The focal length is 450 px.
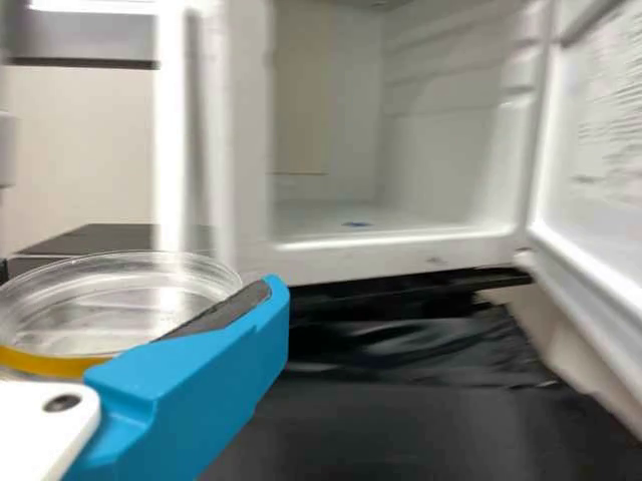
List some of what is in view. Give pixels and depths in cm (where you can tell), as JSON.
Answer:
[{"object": "yellow-banded dish", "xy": [111, 300]}, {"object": "white incubator", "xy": [245, 201], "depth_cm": 33.3}]

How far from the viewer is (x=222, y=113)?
31.7 centimetres

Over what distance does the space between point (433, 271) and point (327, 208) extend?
177 mm

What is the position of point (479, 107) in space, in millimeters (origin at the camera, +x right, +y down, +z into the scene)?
(170, -141, 485)

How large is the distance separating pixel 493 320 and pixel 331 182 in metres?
0.287

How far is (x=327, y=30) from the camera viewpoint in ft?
1.949

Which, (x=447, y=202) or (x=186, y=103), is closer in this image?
(x=186, y=103)

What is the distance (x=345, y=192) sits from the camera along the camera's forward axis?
63.0 cm

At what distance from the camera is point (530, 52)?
430 mm

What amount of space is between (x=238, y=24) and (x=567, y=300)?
30.4cm

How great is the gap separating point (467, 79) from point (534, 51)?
7.8 cm

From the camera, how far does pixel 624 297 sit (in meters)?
0.240

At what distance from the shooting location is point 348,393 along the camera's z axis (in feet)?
1.002

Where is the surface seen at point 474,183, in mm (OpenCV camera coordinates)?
(168, -61, 494)

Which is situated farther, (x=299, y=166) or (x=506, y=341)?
(x=299, y=166)

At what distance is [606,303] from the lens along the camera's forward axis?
0.265 metres

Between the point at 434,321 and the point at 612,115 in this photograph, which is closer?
the point at 612,115

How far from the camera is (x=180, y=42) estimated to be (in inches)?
13.62
